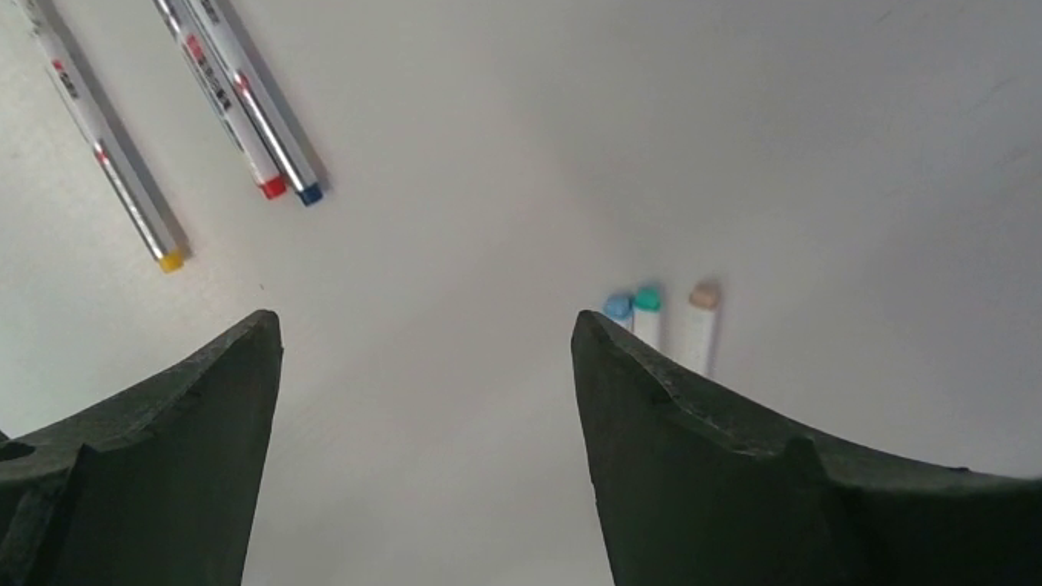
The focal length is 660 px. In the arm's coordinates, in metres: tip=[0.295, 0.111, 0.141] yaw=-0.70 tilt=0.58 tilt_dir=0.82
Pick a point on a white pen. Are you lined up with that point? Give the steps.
White pen: at (169, 2)
Where the gripper would land: (419, 190)
Error right in the image ≈ -0.092 m
Error up in the image ≈ 0.073 m
Image right, in the arm's axes = (cos(yaw), sin(yaw)) = (cos(-0.70), sin(-0.70)) = (0.765, -0.644)
Image up, in the arm's axes = (-sin(yaw), cos(yaw)) = (0.644, 0.765)
Move = error right · image right + error up · image up = -0.092 · (0.765, -0.644) + 0.073 · (0.644, 0.765) = (-0.023, 0.115) m
Goal = tip + move = (0.295, 0.111) + (-0.023, 0.115) = (0.272, 0.226) m
Distance to move = √((-0.023)² + 0.115²) = 0.117 m
Lined up (within 0.02 m)? 0.117 ≥ 0.02, so no
